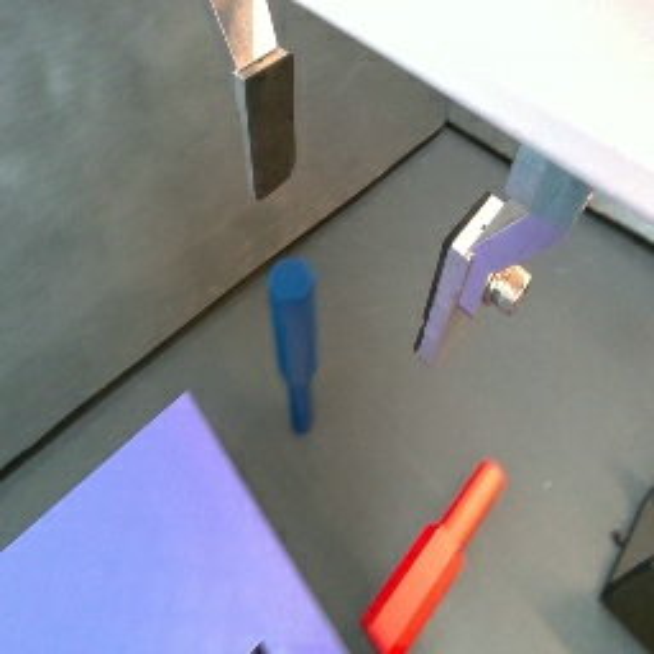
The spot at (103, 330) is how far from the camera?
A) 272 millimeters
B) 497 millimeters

A

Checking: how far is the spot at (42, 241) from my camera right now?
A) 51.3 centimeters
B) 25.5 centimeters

B

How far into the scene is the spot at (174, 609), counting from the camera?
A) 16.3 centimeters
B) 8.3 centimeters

A

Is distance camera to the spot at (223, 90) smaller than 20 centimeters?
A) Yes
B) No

B

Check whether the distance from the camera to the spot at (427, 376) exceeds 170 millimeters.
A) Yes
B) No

A

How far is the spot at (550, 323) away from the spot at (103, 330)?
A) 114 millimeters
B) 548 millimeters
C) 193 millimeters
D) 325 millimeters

D

